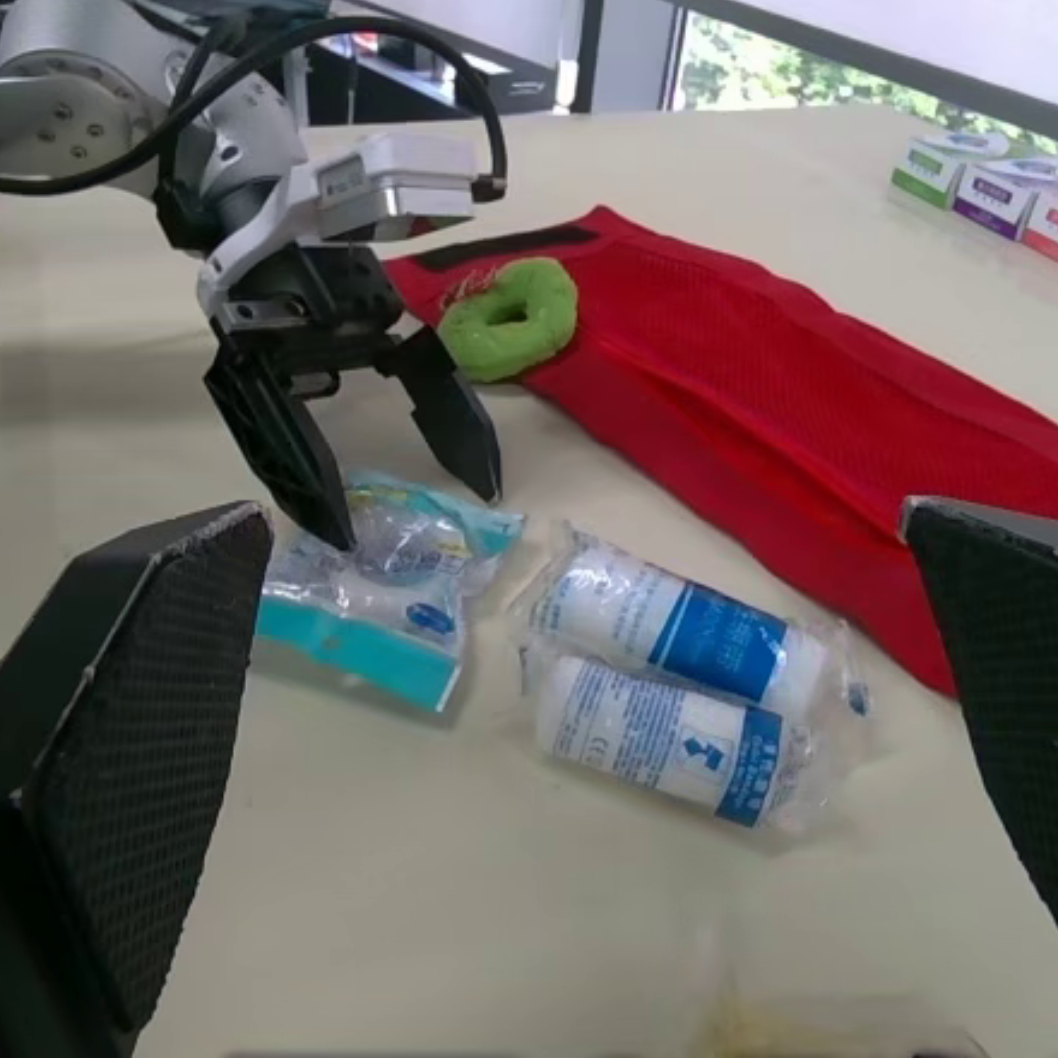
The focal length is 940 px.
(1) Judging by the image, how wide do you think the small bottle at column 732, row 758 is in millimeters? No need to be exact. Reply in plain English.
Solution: Edge to edge, the small bottle at column 732, row 758 spans 28 mm.
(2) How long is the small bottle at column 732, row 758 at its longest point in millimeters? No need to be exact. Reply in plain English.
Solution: The true length of the small bottle at column 732, row 758, not its pixel size, is 81 mm.
